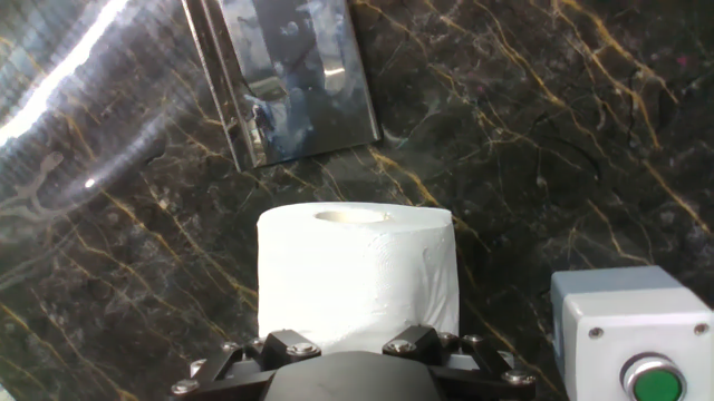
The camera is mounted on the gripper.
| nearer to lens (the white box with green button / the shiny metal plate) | the white box with green button |
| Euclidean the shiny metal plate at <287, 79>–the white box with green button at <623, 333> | 25.1 cm |
